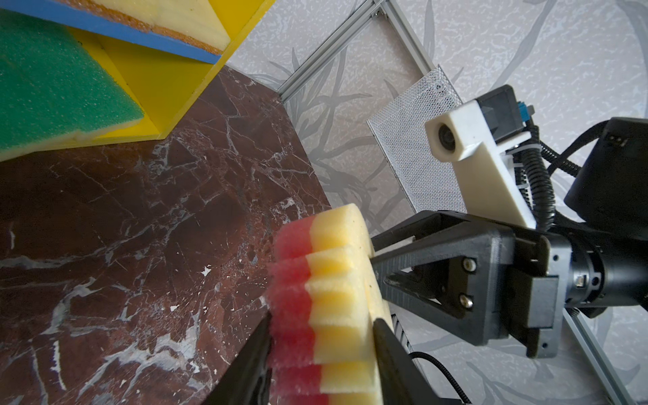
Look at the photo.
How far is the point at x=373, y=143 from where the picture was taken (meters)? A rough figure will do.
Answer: About 0.65 m.
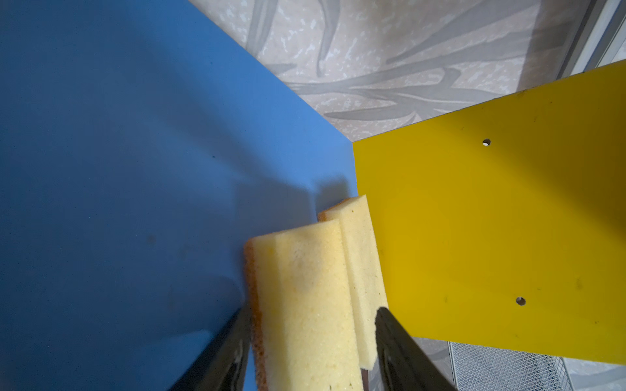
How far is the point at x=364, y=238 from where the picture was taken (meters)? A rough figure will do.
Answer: About 0.19 m.
